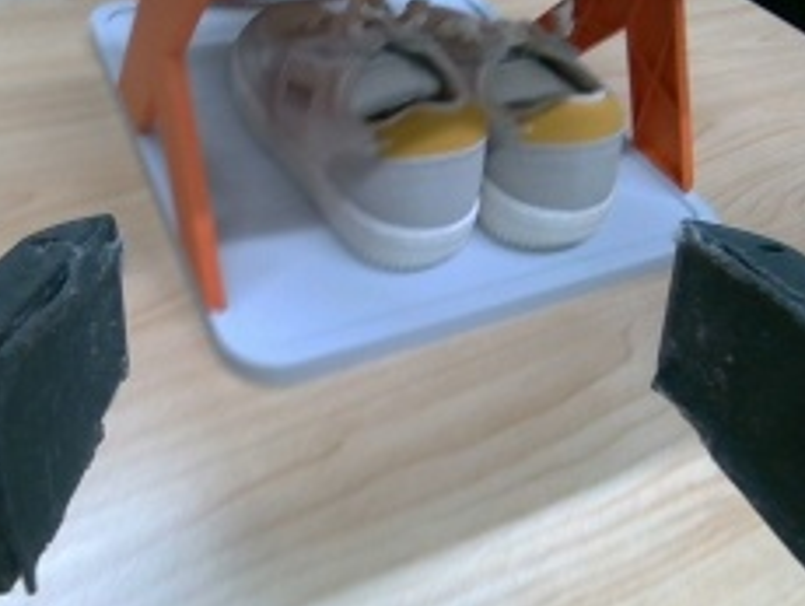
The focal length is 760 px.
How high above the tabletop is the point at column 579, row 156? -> 2.2 inches.
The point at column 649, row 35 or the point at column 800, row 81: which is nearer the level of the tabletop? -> The point at column 800, row 81.
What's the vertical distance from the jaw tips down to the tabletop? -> 5.8 inches.
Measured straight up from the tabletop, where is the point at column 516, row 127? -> 2.4 inches.
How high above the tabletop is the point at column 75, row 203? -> 0.0 inches.
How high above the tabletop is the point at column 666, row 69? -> 2.2 inches.
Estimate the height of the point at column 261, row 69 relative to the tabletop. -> 1.7 inches.
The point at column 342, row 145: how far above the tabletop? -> 2.0 inches.
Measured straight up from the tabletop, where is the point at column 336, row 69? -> 2.8 inches.
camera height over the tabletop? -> 9.1 inches.
